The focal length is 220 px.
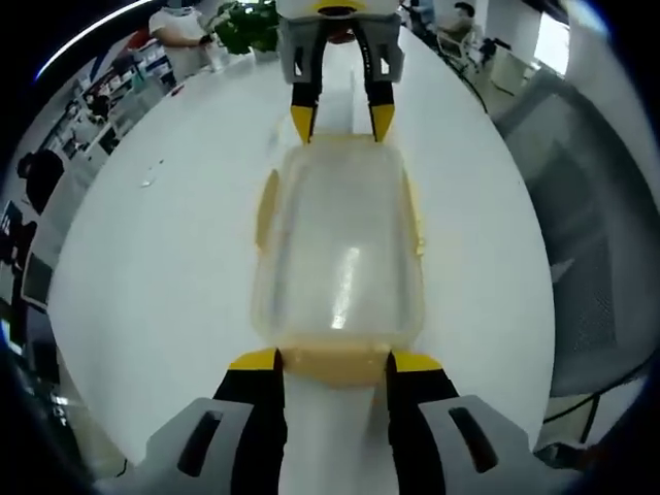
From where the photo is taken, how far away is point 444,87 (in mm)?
327

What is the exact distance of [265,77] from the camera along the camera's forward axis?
405 mm

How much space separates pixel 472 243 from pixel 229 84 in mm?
676

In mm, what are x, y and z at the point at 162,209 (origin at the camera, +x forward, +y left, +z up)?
(230, 239, 53)

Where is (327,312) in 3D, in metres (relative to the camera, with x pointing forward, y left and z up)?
(0.132, 0.005, -0.040)

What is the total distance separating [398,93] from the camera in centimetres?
30.6

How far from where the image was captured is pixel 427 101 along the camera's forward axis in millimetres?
291

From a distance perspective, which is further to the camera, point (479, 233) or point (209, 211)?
point (209, 211)

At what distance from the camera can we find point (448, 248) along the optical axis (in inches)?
6.92

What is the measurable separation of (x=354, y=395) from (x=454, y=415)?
0.106 metres

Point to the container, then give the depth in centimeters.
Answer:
[338, 258], 15.2 centimeters

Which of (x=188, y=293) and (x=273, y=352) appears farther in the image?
(x=188, y=293)

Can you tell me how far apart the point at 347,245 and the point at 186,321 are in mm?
165

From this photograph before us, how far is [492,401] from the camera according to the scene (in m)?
0.112

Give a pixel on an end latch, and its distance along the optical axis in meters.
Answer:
(335,363), 0.106 meters

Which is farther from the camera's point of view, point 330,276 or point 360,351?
point 330,276

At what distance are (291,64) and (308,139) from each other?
0.079m

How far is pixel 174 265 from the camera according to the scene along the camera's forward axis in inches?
7.48

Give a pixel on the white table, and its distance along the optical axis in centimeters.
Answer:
(155, 268), 19.1 centimeters

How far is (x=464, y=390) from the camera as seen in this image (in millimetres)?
122
